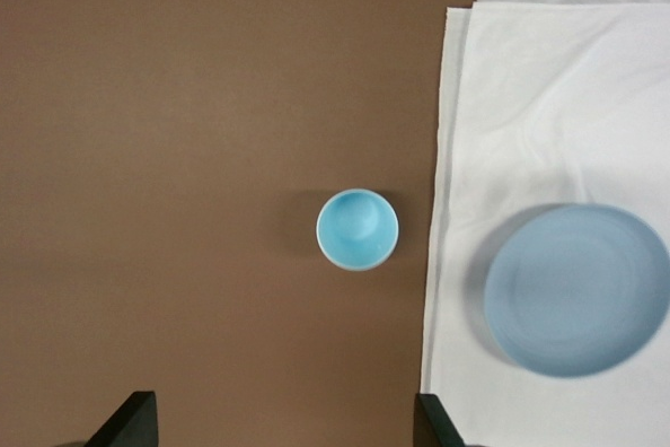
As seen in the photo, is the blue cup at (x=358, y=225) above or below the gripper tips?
above
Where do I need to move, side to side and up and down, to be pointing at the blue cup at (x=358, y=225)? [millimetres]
59 millimetres right and 65 millimetres up
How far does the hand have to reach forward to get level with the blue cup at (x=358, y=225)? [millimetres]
around 319 millimetres
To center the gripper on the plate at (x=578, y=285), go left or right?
right
